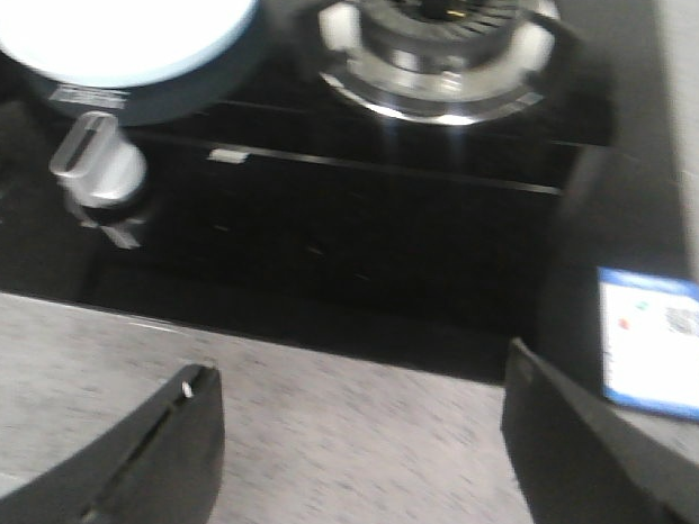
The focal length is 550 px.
In camera coordinates, point (638, 236) has a depth of 29.0 centimeters.
In camera coordinates, point (583, 508) has a depth of 8.2 centimeters.
In camera coordinates, point (415, 241) has a depth of 29.6 centimeters.
In camera coordinates, point (400, 75) has a depth of 34.1 centimeters.
In camera coordinates, point (414, 389) has a depth of 26.2 centimeters.
In camera coordinates, point (308, 364) has a depth of 27.1 centimeters.
